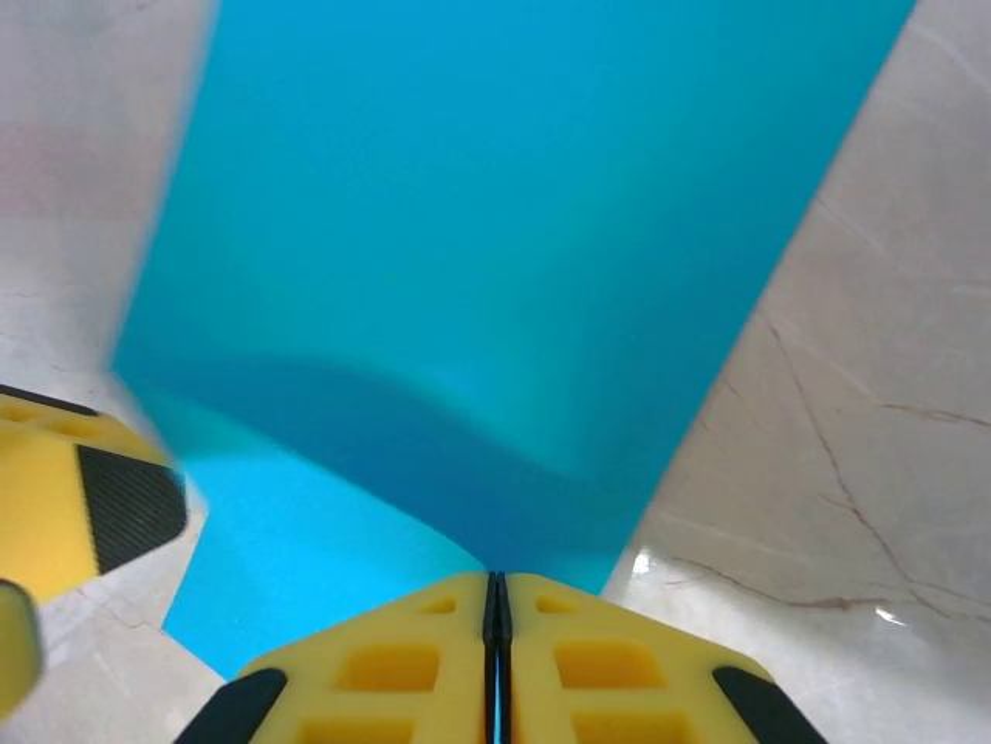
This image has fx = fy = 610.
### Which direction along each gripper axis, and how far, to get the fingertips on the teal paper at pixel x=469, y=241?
left 0.2 inches, up 1.8 inches and forward 1.4 inches

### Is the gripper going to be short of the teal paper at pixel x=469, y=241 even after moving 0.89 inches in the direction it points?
yes

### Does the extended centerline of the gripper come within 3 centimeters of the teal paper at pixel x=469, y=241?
no

